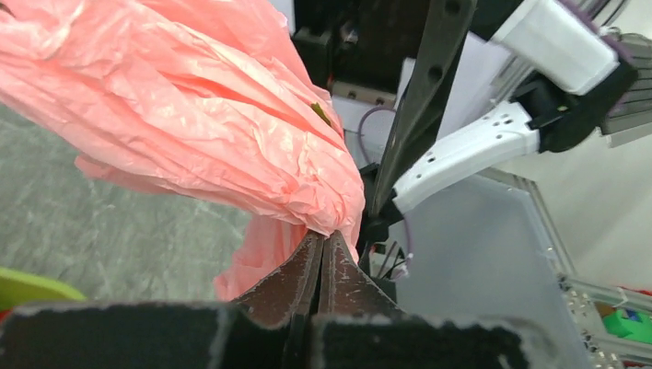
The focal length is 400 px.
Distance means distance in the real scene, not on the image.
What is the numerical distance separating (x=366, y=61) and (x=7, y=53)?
19.4 cm

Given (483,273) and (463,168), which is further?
(483,273)

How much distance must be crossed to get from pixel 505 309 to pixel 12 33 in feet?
2.374

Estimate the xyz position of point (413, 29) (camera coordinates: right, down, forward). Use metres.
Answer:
(0.050, -0.088, 0.224)

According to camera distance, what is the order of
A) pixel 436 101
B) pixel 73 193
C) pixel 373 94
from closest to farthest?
pixel 436 101, pixel 373 94, pixel 73 193

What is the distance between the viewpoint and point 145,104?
0.108 m

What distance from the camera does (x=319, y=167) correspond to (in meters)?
0.132

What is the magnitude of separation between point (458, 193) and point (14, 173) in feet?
2.446

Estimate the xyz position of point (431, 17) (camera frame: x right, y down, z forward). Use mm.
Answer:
(53, -83, 197)

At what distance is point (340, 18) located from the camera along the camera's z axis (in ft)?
0.796

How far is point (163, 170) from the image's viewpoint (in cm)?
11.1

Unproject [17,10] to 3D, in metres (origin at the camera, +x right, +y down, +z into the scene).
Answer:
(-0.072, -0.041, 0.097)

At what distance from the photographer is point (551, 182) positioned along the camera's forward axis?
3.268 ft

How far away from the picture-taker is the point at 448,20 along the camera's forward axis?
194 mm

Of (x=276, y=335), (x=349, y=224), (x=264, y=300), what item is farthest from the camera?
(x=349, y=224)

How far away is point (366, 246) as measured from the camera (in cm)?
57.3

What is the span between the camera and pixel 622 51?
0.400 meters

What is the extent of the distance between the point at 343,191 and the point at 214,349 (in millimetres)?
105

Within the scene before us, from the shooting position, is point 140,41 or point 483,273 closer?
point 140,41

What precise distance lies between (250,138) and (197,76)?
2.3 cm

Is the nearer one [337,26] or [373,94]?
[337,26]

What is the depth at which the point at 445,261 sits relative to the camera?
68.3cm

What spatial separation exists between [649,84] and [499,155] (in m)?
0.370
